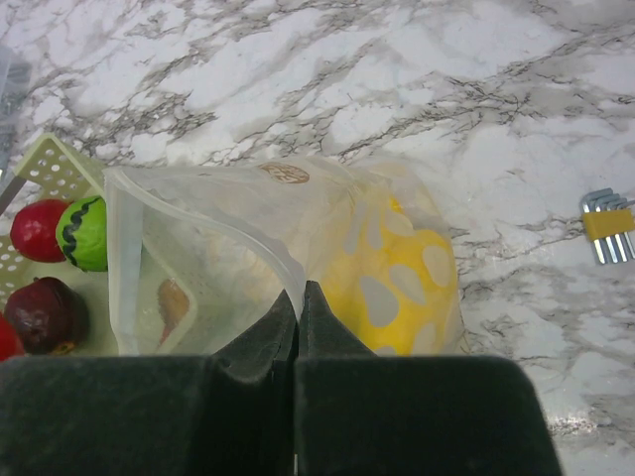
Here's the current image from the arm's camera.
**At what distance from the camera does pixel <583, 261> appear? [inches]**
Around 12.3 inches

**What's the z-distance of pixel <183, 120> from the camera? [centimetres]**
Around 47.2 centimetres

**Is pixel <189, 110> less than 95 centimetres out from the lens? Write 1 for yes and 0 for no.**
1

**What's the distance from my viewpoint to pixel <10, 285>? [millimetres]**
Around 482 millimetres

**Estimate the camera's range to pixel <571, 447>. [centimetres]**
Around 29.3 centimetres

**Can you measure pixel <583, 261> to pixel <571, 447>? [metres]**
Around 0.144 metres

